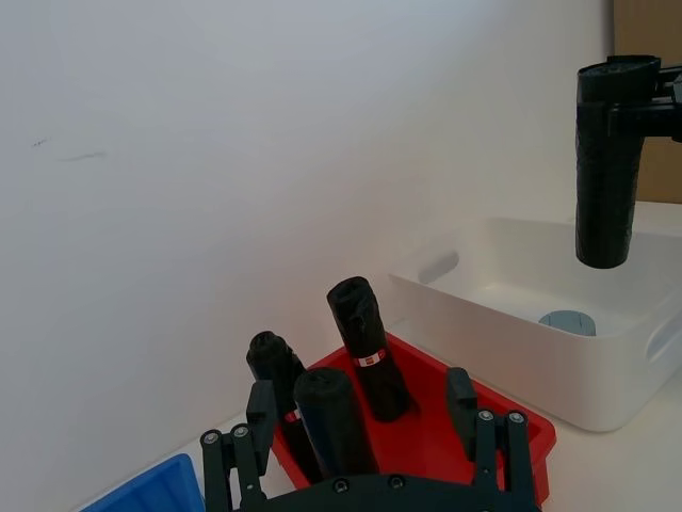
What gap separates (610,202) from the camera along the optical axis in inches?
11.85

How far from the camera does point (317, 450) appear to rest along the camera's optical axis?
28.8 centimetres

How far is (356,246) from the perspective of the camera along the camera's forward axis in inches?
22.88

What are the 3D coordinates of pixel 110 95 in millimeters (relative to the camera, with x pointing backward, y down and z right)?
(-412, -153, -230)

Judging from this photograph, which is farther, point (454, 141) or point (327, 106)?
point (454, 141)

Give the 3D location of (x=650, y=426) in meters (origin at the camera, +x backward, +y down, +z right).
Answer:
(-0.372, 0.157, 0.275)

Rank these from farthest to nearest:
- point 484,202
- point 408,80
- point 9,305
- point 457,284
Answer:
point 484,202 → point 457,284 → point 408,80 → point 9,305

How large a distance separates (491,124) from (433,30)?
175 mm

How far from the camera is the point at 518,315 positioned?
56.0 cm

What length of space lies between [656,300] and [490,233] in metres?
0.22

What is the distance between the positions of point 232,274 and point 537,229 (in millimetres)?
389

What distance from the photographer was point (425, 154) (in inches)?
24.12

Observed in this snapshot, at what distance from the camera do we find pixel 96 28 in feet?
1.30

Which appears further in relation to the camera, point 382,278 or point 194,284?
point 382,278

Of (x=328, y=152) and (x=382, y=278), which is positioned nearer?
(x=328, y=152)

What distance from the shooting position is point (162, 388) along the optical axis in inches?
19.05

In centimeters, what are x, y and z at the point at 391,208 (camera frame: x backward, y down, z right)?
(-60.0, -5.9, 6.9)

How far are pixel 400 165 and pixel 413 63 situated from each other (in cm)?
14.1

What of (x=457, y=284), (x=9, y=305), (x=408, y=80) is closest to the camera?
(x=9, y=305)

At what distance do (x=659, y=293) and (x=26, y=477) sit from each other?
69.1 cm

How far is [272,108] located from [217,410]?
0.38 m

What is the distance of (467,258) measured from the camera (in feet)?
2.04

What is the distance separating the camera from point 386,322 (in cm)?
61.9
